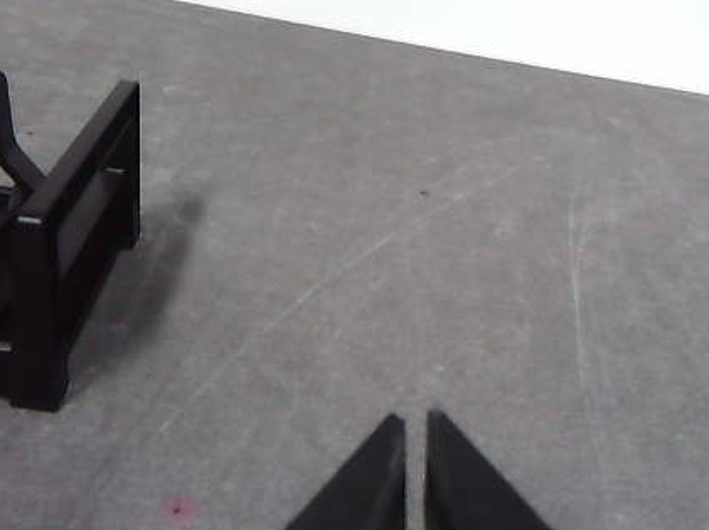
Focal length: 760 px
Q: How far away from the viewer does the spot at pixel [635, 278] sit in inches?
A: about 16.1 inches
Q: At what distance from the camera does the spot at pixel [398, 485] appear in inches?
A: about 4.0 inches
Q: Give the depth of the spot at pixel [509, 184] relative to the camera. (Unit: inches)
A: about 19.1 inches
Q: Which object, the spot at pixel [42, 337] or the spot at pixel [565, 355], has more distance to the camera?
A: the spot at pixel [565, 355]
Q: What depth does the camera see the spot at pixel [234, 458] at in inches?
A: about 10.6 inches
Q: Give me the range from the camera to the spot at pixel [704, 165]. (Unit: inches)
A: about 22.2 inches
